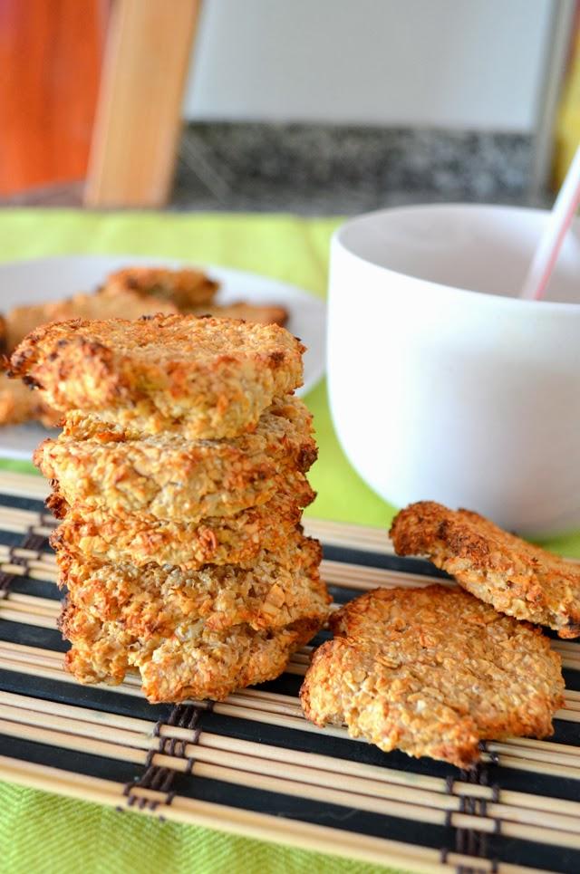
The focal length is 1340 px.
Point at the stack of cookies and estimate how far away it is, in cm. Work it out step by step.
Pixel: (179, 500)
Edge pixels: (149, 318), (212, 696)
Span in pixels = √((212 - 149)² + (696 - 318)²) = 383 px
Real span ≈ 9.0 cm
Distance = focal length × real span / span in pixels = 1340 × 9.0 / 383 = 31.5 cm
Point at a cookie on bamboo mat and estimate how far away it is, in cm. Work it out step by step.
Pixel: (162, 372)
Edge pixels: (13, 367), (301, 378)
Span in pixels = √((301 - 13)² + (378 - 367)²) = 288 px
Real span ≈ 6.5 cm
Distance = focal length × real span / span in pixels = 1340 × 6.5 / 288 = 30.2 cm
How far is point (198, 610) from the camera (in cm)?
31.6
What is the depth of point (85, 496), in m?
0.305
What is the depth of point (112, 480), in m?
0.300
